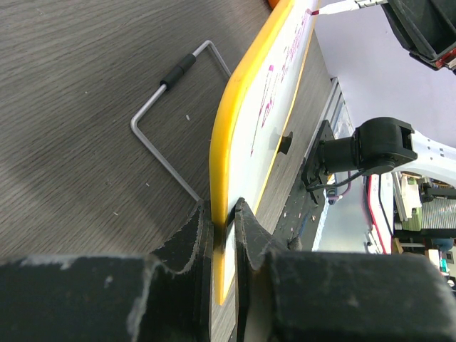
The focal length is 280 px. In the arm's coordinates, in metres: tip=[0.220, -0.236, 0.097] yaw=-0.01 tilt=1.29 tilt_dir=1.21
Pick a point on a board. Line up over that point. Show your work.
Board: at (263, 62)
Going straight down, the gripper lands at: (129, 216)
Offset right in the picture: about -0.042 m, after correcting for the viewing angle (in raw pixels, the point is right of the landing spot)
Offset up in the picture: about 0.041 m
Picture right, in the arm's axes = (cos(yaw), sin(yaw)) = (cos(-0.01), sin(-0.01)) = (1.000, -0.010)
Picture up, in the arm's axes = (-sin(yaw), cos(yaw)) = (0.010, 1.000)
Move = offset right * picture right + offset up * picture up = -0.042 * (1.000, -0.010) + 0.041 * (0.010, 1.000) = (-0.042, 0.041) m
Target = tip + move = (0.220, -0.236) + (-0.042, 0.041) = (0.178, -0.195) m
Distance to move = sqrt((-0.042)^2 + 0.041^2) = 0.059 m
Already lined up (within 0.02 m)? 0.059 >= 0.02, so no
